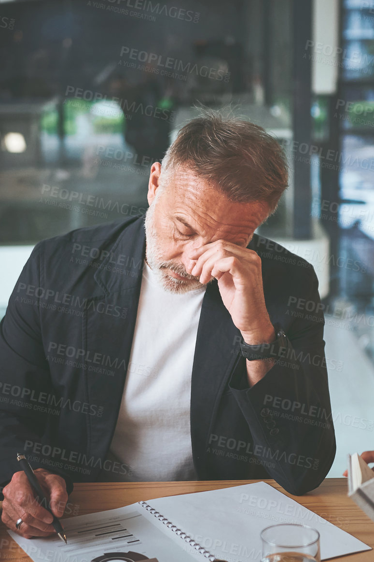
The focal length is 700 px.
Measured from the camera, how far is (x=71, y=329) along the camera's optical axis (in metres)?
1.47

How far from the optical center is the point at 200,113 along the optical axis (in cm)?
157

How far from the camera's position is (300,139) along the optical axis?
3.42 m

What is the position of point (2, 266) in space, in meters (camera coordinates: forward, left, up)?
(3.19, 0.84, 0.07)

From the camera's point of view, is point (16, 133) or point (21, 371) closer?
point (21, 371)

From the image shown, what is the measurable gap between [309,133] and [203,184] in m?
2.21

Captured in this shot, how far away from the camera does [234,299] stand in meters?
1.35

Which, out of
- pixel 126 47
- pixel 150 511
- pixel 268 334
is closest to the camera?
pixel 150 511

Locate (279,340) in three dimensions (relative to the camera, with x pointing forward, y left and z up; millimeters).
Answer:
(1342, -179, -115)

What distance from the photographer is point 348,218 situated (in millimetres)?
3666

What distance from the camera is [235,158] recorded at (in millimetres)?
1390

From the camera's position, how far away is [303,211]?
11.3ft

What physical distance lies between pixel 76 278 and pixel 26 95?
1.92 metres

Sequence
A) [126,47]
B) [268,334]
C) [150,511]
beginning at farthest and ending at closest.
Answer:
1. [126,47]
2. [268,334]
3. [150,511]

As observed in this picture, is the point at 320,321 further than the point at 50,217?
No

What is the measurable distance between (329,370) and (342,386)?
13 centimetres

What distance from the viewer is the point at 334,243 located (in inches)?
146

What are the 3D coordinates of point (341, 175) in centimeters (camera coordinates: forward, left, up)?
(363, -80, 55)

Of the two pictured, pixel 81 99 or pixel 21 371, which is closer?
pixel 21 371

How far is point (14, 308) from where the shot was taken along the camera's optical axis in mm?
1495

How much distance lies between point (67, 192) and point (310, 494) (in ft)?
7.56

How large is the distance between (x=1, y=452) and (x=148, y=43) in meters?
2.37

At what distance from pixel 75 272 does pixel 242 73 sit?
2.00m
